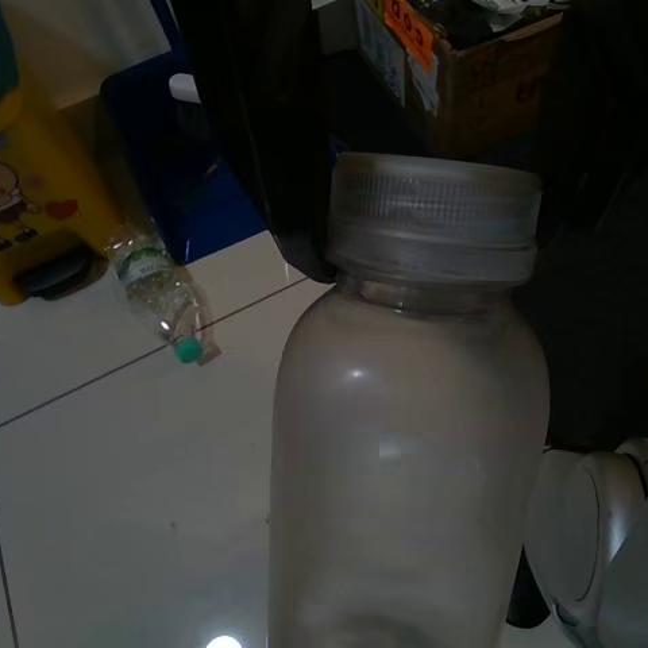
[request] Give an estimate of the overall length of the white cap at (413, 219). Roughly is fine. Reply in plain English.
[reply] The longest measurement of the white cap at (413, 219) is around 31 mm.
